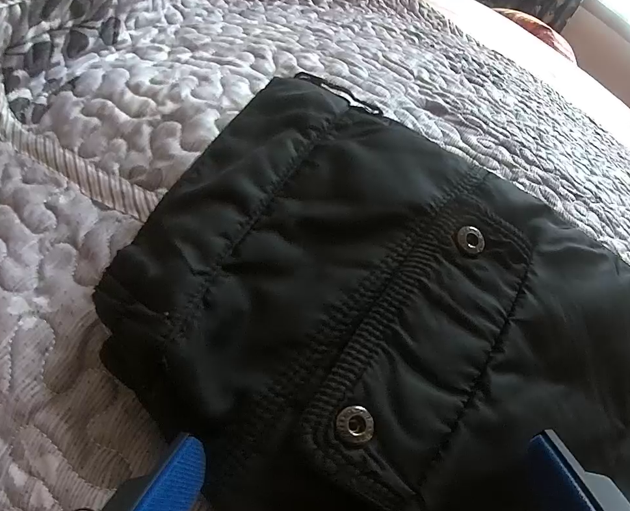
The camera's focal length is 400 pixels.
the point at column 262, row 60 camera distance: 0.272 m
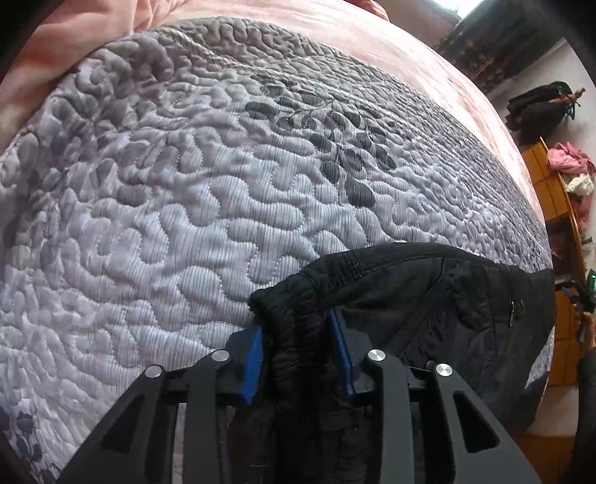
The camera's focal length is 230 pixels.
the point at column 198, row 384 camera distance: 0.061 m
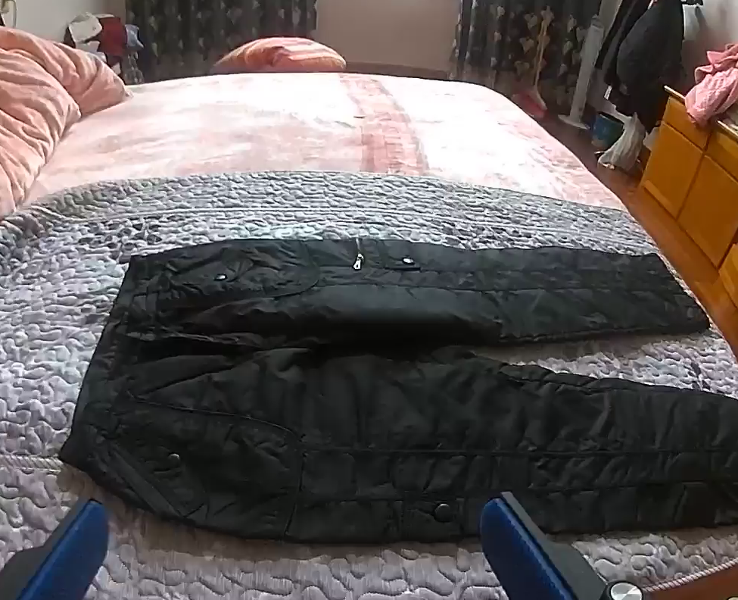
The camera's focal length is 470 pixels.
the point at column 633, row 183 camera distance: 2.658 m
